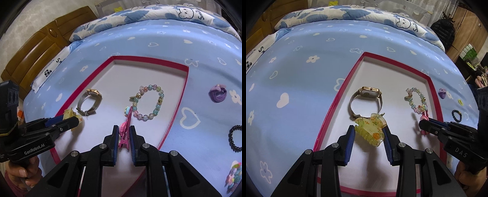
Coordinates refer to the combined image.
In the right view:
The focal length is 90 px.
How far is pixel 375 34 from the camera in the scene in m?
0.40

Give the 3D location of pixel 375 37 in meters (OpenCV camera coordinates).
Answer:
(0.033, -0.319, 0.365)

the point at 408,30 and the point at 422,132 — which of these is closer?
the point at 422,132

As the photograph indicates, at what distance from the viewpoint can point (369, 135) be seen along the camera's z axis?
10.7cm

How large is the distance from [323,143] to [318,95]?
93 mm

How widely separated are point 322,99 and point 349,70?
0.319ft

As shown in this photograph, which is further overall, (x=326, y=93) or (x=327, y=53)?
(x=327, y=53)

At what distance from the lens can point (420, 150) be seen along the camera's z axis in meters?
0.14

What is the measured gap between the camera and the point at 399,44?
0.38 m

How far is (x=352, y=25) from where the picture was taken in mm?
443

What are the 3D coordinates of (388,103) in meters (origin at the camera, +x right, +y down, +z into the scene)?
(0.040, 0.000, 0.181)

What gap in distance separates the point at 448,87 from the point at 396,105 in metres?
0.31

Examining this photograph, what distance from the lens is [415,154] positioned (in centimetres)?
6.6

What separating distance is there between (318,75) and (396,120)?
0.641ft

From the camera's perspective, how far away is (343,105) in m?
0.16

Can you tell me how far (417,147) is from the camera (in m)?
0.14

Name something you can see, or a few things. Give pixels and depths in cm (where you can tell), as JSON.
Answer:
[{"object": "small yellow ring", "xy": [460, 101]}, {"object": "pink hair clip", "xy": [423, 116], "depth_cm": 15.3}, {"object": "black bead bracelet", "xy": [456, 115]}, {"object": "red-rimmed white tray", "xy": [343, 89], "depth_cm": 15.2}, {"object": "purple hair tie", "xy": [442, 93]}, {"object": "pastel bead bracelet", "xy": [417, 98]}]

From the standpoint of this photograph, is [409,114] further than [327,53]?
No
